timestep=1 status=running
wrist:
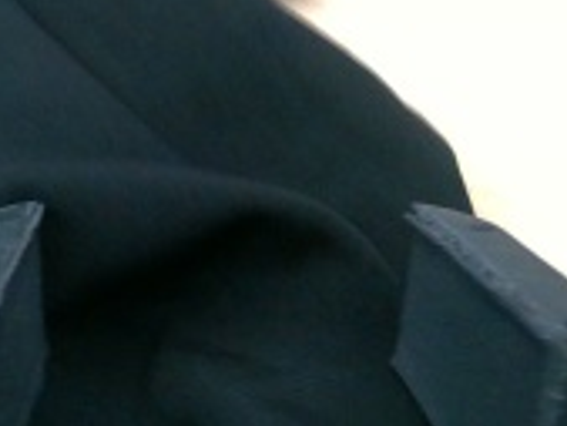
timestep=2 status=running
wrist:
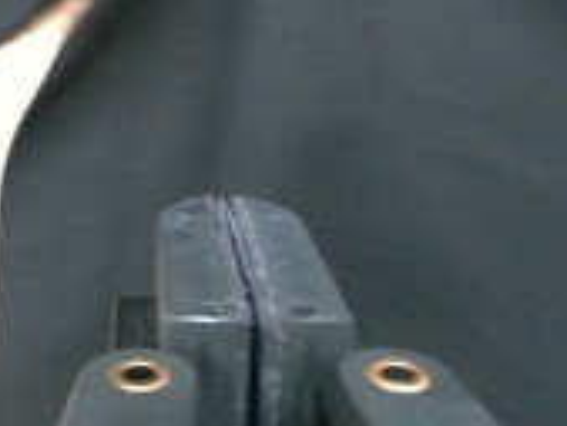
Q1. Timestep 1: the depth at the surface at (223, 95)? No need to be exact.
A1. 160 millimetres

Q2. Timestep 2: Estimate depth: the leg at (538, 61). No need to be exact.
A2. 194 millimetres

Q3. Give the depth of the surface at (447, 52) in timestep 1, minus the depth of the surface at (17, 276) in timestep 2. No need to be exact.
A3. 37 millimetres

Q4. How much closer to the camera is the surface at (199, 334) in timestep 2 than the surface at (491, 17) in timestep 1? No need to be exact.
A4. 116 millimetres

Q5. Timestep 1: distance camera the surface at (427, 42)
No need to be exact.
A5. 190 millimetres

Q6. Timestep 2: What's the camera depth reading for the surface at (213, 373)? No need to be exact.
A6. 79 millimetres

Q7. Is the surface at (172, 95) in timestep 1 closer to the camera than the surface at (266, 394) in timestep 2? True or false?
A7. false

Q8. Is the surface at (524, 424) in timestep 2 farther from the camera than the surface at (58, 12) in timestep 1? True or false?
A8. false

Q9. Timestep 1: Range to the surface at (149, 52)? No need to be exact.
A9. 161 millimetres

